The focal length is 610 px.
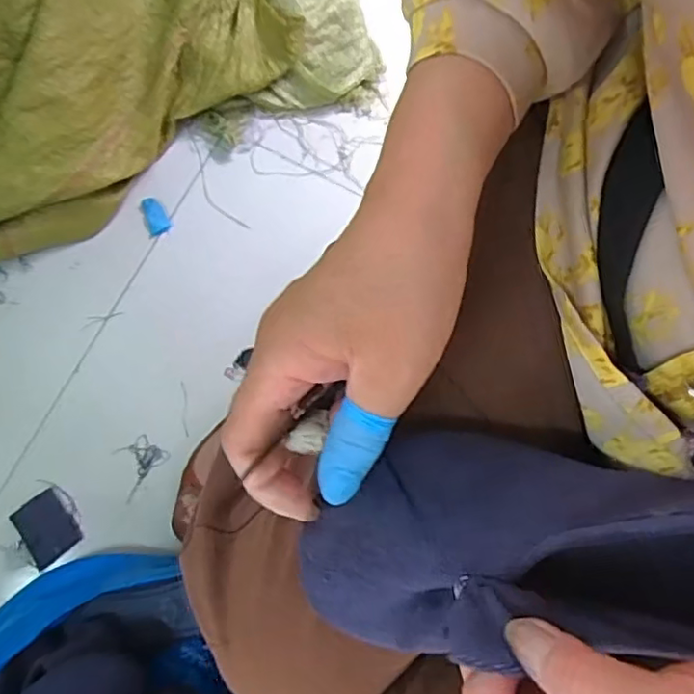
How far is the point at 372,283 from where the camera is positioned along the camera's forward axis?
213 millimetres

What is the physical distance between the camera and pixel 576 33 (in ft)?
0.808

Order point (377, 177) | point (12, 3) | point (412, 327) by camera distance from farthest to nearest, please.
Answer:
point (12, 3)
point (377, 177)
point (412, 327)

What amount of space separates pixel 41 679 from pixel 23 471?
0.262m

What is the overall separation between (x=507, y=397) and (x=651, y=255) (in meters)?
0.088

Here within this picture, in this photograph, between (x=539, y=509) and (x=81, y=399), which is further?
(x=81, y=399)

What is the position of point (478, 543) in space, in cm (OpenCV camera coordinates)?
(5.1, 7.6, 23.7)

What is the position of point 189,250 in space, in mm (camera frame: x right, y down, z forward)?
(-208, -128, 806)

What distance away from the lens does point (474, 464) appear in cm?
25.8

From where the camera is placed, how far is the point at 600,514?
0.785 ft

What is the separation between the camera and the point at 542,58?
0.821ft

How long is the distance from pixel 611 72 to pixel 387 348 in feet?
0.572

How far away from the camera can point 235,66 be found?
79.2 centimetres

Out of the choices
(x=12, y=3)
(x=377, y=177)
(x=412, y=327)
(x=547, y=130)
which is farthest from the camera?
(x=12, y=3)

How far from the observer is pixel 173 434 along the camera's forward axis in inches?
30.22

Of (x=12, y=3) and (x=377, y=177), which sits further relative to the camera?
(x=12, y=3)

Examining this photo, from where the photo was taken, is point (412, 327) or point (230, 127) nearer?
point (412, 327)

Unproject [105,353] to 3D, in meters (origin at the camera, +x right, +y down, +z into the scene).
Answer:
(-0.310, 0.008, 0.782)

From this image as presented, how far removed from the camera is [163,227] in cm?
81.0

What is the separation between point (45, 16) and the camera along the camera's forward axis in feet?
2.279

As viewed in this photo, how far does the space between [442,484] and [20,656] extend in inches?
22.62

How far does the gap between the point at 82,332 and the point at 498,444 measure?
0.666 metres

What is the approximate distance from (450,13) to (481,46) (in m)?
0.019
